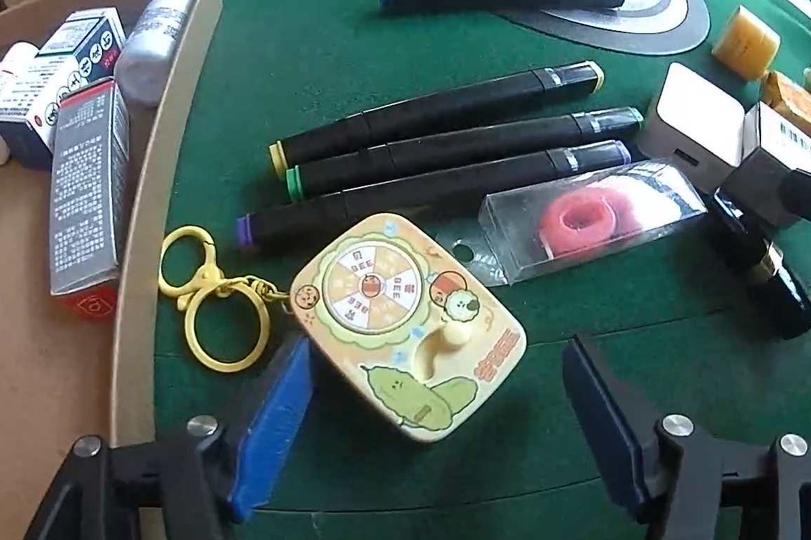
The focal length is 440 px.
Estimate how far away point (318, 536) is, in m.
0.100
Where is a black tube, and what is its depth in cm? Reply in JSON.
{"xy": [768, 268], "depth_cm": 13.6}
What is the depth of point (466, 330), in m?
0.113
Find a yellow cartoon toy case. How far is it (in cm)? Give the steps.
Position in the image: (409, 318)
Edges: (347, 383), (463, 266)
Span in pixels = √((463 − 347)² + (383 − 266)²) = 165 px
Real span ≈ 4.5 cm
Distance from the camera = focal length × real span / span in pixels = 440 × 4.5 / 165 = 12.0 cm
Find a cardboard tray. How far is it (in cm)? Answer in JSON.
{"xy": [163, 142], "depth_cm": 13.1}
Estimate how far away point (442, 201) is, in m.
0.144
